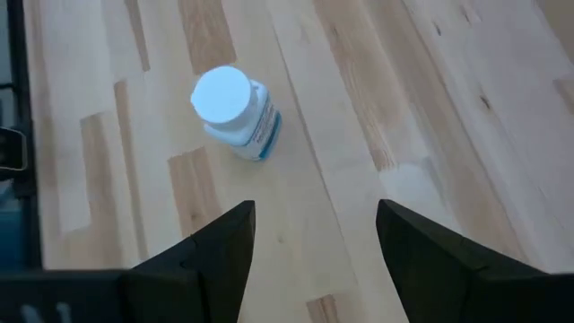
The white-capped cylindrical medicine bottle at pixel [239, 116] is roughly 4.8 cm across.
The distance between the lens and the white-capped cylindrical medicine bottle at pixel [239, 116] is 18.1 cm.
